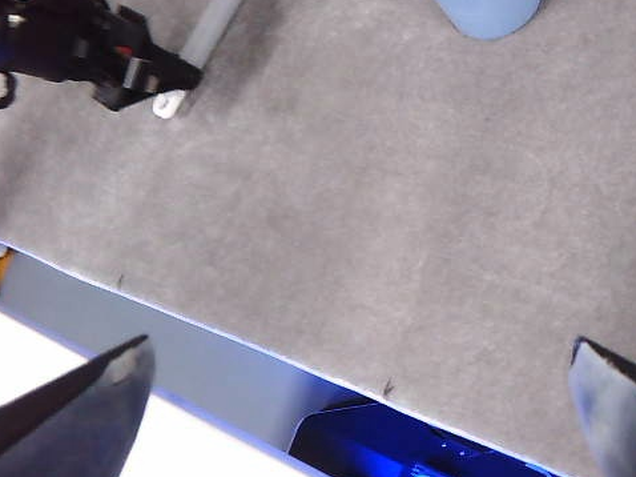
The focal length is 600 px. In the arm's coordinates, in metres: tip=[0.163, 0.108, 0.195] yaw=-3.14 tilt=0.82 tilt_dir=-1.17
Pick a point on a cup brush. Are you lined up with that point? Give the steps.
Cup brush: pixel (224, 4)
Spot straight below the gripper: (508, 418)
Offset right in the picture ≈ -0.188 m
Offset up in the picture ≈ 0.301 m
Picture right, in the arm's axes = (cos(yaw), sin(yaw)) = (cos(-3.14), sin(-3.14)) = (-1.000, -0.002)
Picture up, in the arm's axes = (-sin(yaw), cos(yaw)) = (0.002, -1.000)
Move = offset right × picture right + offset up × picture up = -0.188 × (-1.000, -0.002) + 0.301 × (0.002, -1.000) = (0.189, -0.301) m
New position = tip + move = (0.163, 0.108) + (0.189, -0.301) = (0.352, -0.193) m
Distance to move = √(0.189² + (-0.301)²) = 0.355 m
Lined up (within 0.02 m)? 0.355 ≥ 0.02, so no
